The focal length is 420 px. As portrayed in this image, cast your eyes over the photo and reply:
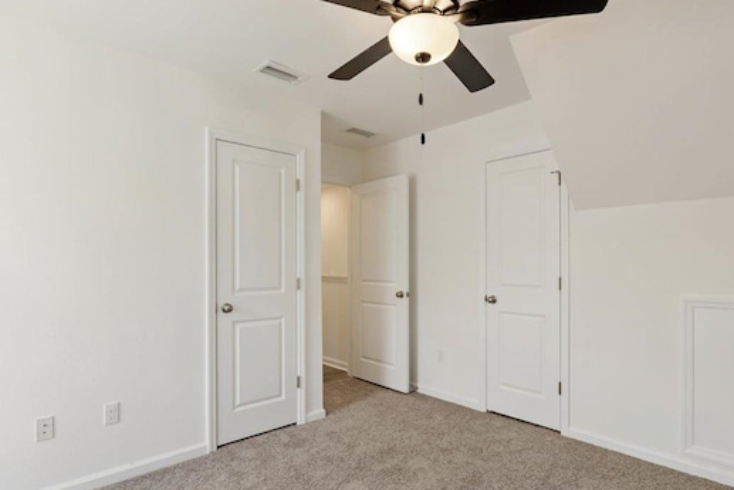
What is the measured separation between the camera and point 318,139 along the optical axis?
3.40m

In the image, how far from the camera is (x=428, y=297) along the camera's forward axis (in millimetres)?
3899

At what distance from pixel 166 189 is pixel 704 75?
2.98 meters

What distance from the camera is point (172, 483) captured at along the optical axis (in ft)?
7.69

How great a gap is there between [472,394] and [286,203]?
2.20 metres

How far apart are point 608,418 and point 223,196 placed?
2.96 meters

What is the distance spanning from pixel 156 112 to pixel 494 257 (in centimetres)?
259

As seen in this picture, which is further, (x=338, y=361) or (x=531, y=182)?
(x=338, y=361)

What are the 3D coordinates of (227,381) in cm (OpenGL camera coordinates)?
(-93, -92, -284)

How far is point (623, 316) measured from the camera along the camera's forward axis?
2651 millimetres

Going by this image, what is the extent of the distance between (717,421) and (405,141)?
10.5 feet

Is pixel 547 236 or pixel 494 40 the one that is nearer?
pixel 494 40

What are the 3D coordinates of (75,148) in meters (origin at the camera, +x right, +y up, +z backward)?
(-1.56, 0.52, -2.36)

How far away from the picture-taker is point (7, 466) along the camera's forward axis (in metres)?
2.11

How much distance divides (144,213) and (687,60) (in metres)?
3.00

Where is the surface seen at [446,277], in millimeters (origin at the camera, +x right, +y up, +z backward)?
(721, -298, -3741)

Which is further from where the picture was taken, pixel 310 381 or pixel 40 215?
pixel 310 381

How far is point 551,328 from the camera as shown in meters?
3.01

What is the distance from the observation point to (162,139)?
265 cm

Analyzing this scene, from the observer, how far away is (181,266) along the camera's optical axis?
8.78 ft

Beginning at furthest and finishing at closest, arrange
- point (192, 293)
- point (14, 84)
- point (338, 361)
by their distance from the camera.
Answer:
point (338, 361)
point (192, 293)
point (14, 84)

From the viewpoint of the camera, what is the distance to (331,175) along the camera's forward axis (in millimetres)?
4310

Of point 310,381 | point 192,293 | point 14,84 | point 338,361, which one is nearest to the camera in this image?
point 14,84
